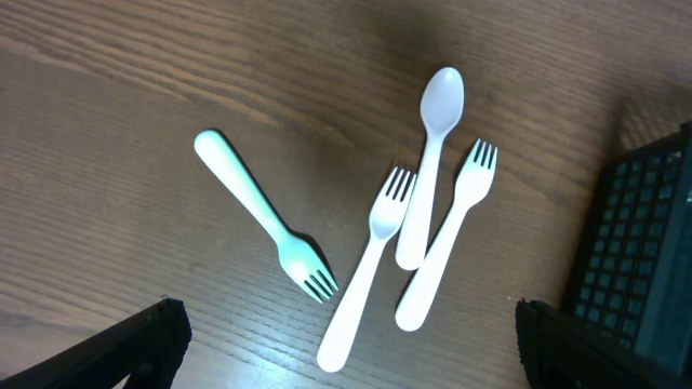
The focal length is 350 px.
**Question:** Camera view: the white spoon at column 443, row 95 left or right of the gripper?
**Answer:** Right

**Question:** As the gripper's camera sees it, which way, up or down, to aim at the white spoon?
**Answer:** Up

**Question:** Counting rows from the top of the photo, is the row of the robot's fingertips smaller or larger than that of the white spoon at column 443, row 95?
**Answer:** Larger

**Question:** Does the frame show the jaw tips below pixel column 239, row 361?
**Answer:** No

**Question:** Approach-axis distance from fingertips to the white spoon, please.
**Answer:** 207 millimetres

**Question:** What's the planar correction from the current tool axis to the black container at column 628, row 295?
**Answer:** Right: 172 millimetres / down: 76 millimetres

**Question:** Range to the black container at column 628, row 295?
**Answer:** 212 millimetres

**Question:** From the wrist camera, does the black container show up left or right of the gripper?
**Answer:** Right

